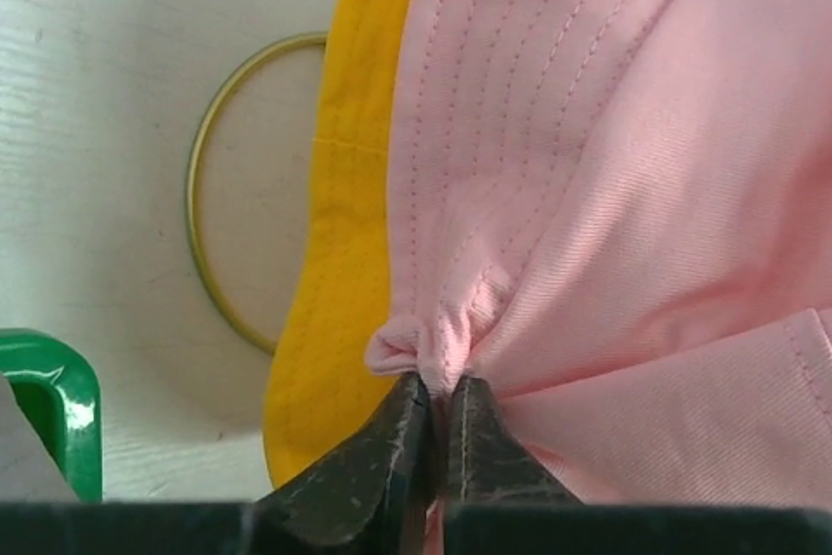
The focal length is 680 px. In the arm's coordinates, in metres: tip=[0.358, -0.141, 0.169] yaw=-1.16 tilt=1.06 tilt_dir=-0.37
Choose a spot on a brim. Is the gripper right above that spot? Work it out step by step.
Brim: at (323, 392)
Spot straight below the gripper: (125, 307)
Offset right in the image ≈ 0.003 m
Offset up in the image ≈ -0.010 m
Image right, in the arm's axes = (cos(yaw), sin(yaw)) = (cos(-1.16), sin(-1.16)) = (0.399, -0.917)
Image up, in the arm's axes = (-sin(yaw), cos(yaw)) = (0.917, 0.399)
Move = offset right × image right + offset up × image up = 0.003 × (0.399, -0.917) + (-0.010) × (0.917, 0.399) = (-0.008, -0.007) m
Goal = tip + move = (0.358, -0.141) + (-0.008, -0.007) = (0.350, -0.148) m
Length of the move = √((-0.008)² + (-0.007)²) = 0.011 m
Lined up (within 0.02 m)? 0.011 < 0.02, so yes
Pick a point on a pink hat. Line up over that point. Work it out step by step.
Pink hat: at (713, 176)
Spot straight below the gripper: (125, 307)
Offset right in the image ≈ 0.040 m
Offset up in the image ≈ 0.047 m
Image right, in the arm's axes = (cos(yaw), sin(yaw)) = (cos(-1.16), sin(-1.16)) = (0.399, -0.917)
Image up, in the arm's axes = (-sin(yaw), cos(yaw)) = (0.917, 0.399)
Move = offset right × image right + offset up × image up = 0.040 × (0.399, -0.917) + 0.047 × (0.917, 0.399) = (0.059, -0.018) m
Goal = tip + move = (0.358, -0.141) + (0.059, -0.018) = (0.417, -0.159) m
Length of the move = √(0.059² + (-0.018)²) = 0.062 m
Lined up to begin with (within 0.02 m)? 0.062 ≥ 0.02, so no
